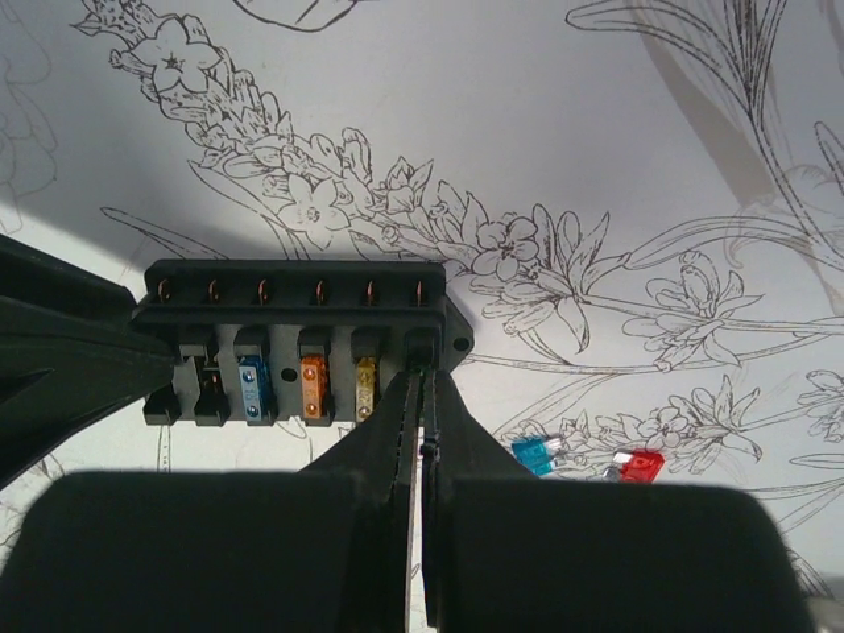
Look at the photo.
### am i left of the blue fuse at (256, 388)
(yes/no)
no

